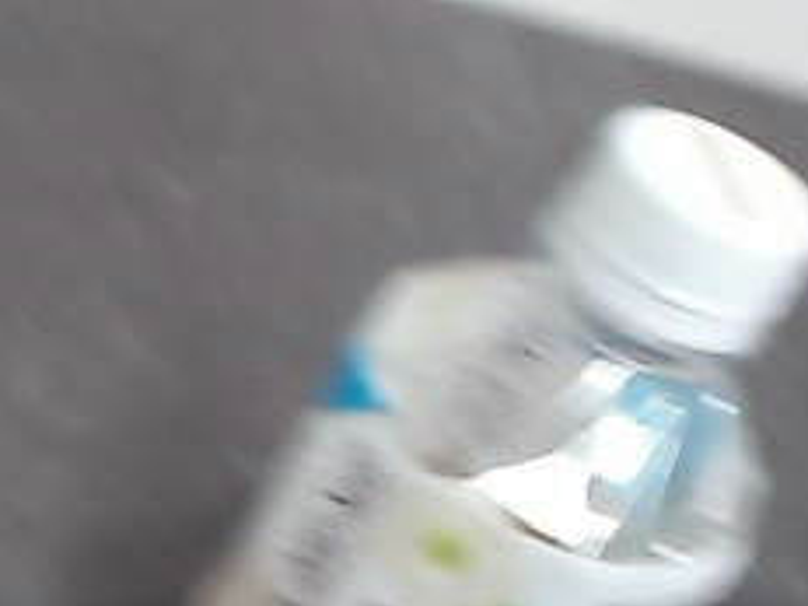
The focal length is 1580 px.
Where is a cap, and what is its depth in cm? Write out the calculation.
Position in the image: (680, 229)
Endpoints: (584, 163), (787, 306)
Span in the image = √((787 − 584)² + (306 − 163)²) = 248 px
True span ≈ 3.2 cm
Distance from the camera = focal length × true span ÷ span in the image = 1580 × 3.2 ÷ 248 = 20.4 cm
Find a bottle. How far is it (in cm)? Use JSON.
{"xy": [508, 506], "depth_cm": 20.2}
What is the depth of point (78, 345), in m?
0.466
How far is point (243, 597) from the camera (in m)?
0.238
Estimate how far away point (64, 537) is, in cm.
40.8
